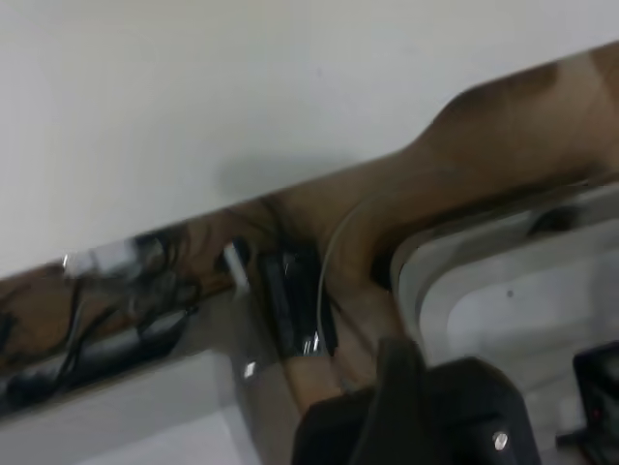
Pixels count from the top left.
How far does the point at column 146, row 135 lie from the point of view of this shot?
The depth of the point at column 146, row 135 is 40.1 centimetres.
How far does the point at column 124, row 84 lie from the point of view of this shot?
The depth of the point at column 124, row 84 is 39.5 centimetres.
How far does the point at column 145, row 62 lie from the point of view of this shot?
The depth of the point at column 145, row 62 is 39.2 centimetres.
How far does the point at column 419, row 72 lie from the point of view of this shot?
The depth of the point at column 419, row 72 is 39.4 centimetres.
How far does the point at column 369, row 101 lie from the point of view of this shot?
The depth of the point at column 369, row 101 is 39.7 centimetres.
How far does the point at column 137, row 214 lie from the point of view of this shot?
The depth of the point at column 137, row 214 is 41.0 centimetres.
